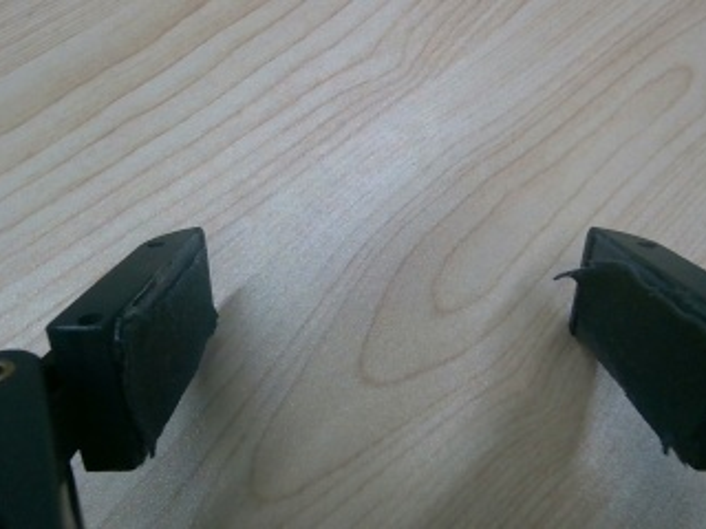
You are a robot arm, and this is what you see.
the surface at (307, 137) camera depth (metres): 0.124
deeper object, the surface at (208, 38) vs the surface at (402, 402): surface at (208, 38)
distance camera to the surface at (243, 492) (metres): 0.089
